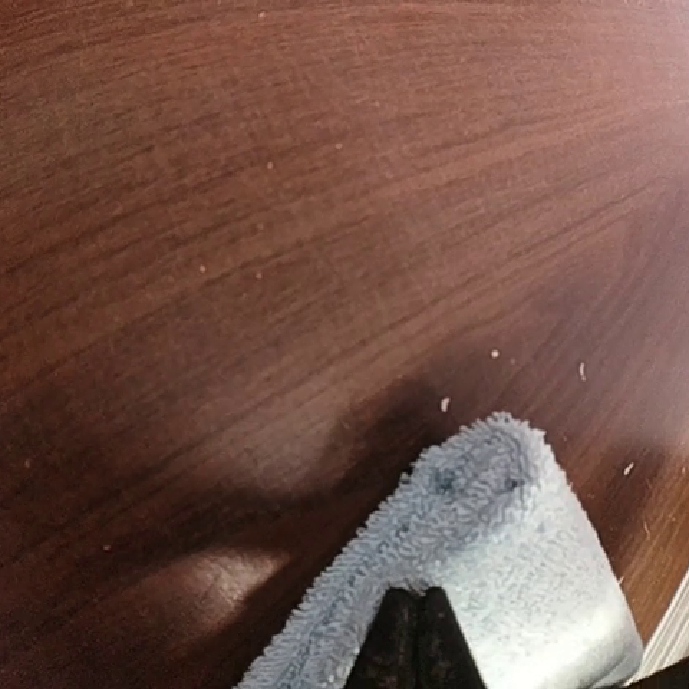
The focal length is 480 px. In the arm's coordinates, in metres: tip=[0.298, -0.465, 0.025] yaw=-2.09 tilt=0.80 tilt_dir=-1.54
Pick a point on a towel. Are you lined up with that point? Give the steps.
Towel: at (485, 523)
Where the gripper would land, going straight down: (370, 582)
Error right in the picture ~ 0.015 m
Error up in the picture ~ 0.018 m
Picture right, in the arm's axes = (cos(yaw), sin(yaw)) = (cos(-2.09), sin(-2.09)) = (-0.496, -0.868)
Picture up, in the arm's axes = (-sin(yaw), cos(yaw)) = (0.868, -0.496)
Move = error right * picture right + error up * picture up = 0.015 * (-0.496, -0.868) + 0.018 * (0.868, -0.496) = (0.008, -0.022) m
Goal = tip + move = (0.298, -0.465) + (0.008, -0.022) = (0.306, -0.487) m
Length of the move = sqrt(0.008**2 + (-0.022)**2) = 0.023 m
Lined up (within 0.02 m)? 0.023 >= 0.02, so no
